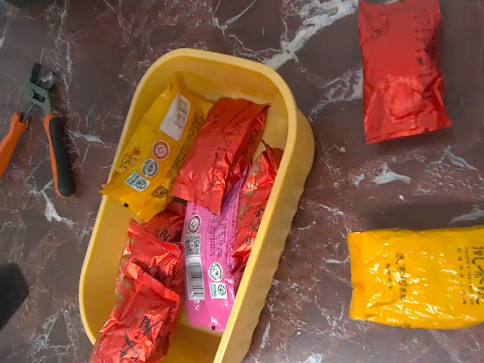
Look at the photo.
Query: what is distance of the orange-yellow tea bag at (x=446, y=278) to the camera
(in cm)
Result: 20.7 cm
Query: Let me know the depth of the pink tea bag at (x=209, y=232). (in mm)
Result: 288 mm
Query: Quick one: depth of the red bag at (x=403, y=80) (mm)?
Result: 234 mm
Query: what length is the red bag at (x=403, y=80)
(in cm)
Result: 9.2 cm
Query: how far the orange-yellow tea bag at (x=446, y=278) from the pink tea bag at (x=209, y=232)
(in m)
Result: 0.171 m
